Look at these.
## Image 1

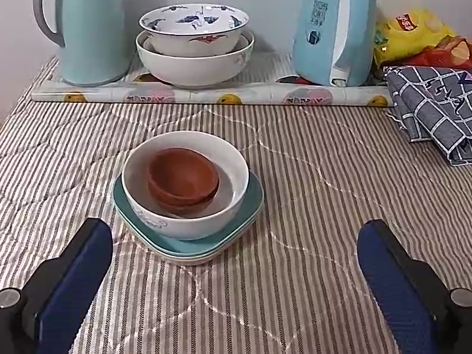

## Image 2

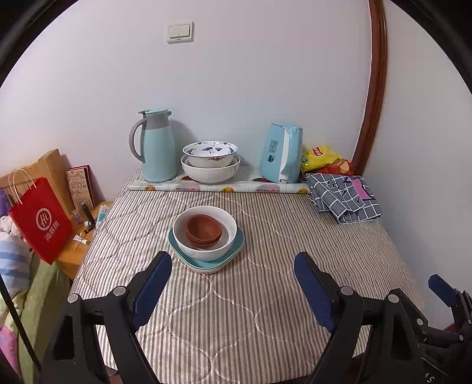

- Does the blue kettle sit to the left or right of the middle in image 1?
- right
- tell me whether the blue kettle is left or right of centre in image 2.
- left
